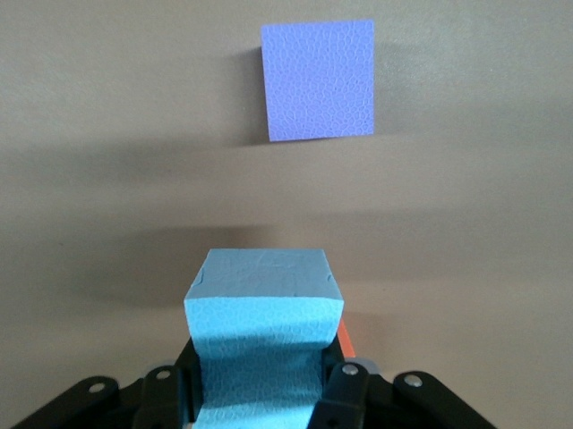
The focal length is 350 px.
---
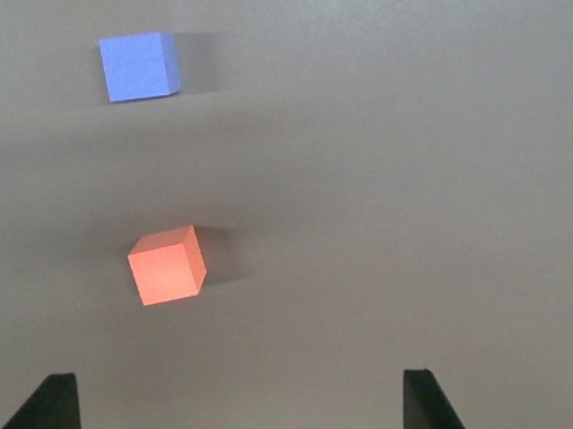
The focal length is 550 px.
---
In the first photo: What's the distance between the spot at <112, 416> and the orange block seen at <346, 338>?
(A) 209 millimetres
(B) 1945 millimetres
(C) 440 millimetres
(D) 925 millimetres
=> (A)
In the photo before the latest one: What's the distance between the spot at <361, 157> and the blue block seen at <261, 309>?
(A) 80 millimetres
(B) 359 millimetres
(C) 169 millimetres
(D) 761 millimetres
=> (C)
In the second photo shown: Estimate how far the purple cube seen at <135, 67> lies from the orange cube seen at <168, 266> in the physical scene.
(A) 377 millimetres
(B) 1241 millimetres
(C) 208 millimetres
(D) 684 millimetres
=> (C)
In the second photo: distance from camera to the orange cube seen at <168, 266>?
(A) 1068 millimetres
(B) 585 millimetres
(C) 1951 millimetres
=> (B)
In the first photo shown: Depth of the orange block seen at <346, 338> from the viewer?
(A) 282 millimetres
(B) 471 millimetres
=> (A)
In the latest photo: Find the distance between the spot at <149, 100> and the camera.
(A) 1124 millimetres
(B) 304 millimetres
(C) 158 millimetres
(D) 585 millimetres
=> (D)
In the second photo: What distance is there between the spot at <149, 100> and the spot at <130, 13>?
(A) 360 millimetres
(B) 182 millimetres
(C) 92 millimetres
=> (C)
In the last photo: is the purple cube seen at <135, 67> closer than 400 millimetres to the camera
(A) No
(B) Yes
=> (A)
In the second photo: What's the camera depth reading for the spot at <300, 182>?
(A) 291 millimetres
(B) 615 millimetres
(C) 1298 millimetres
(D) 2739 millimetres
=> (B)
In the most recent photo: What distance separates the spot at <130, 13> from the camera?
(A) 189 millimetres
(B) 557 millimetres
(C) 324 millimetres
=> (B)
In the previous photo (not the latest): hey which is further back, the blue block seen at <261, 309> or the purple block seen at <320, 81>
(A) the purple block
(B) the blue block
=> (A)
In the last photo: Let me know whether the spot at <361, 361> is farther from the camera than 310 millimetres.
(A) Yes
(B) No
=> (A)
